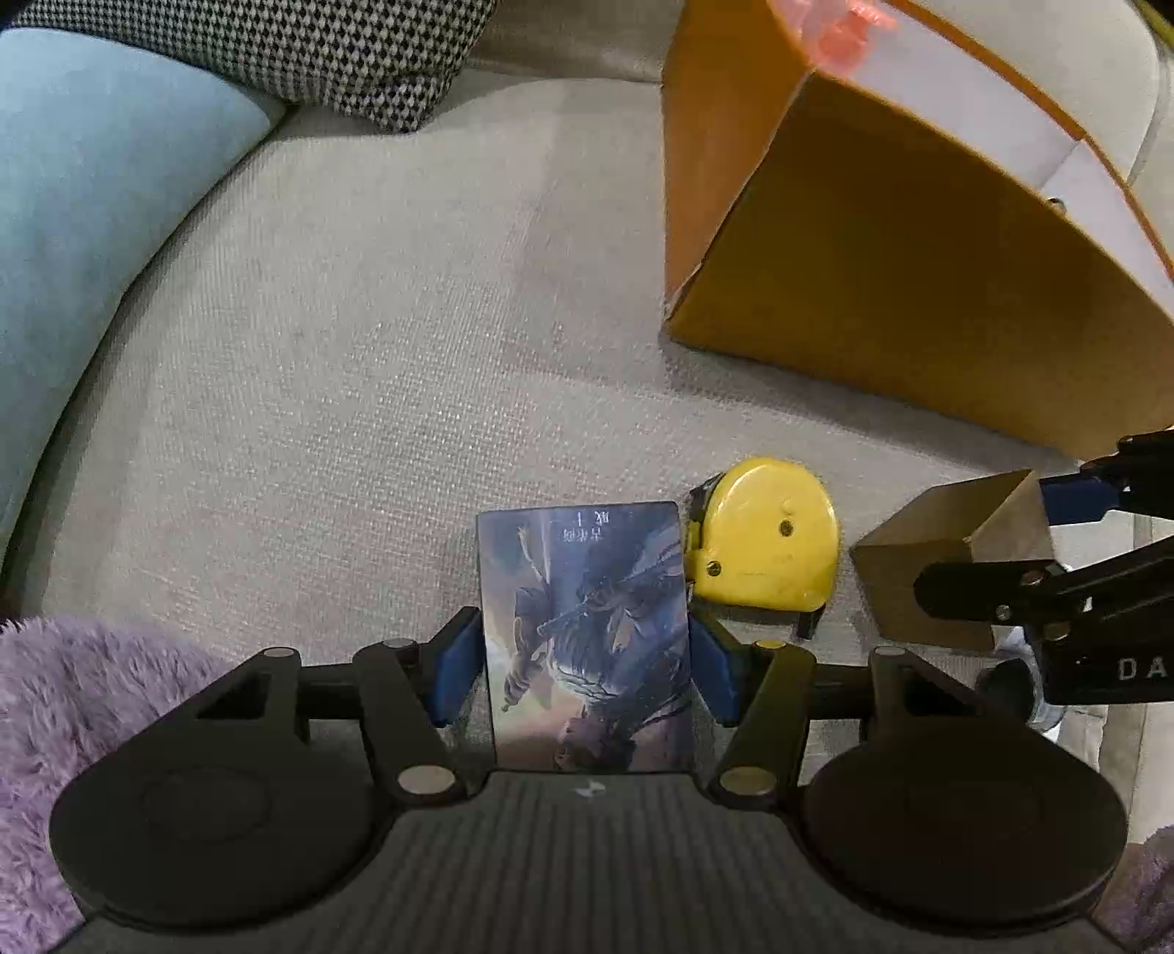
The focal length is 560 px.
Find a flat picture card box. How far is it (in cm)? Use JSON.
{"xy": [587, 630], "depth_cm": 12.9}
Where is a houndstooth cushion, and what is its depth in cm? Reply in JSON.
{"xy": [330, 52], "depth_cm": 16.2}
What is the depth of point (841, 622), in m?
0.194
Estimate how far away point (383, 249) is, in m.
0.191
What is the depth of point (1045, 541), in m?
0.154
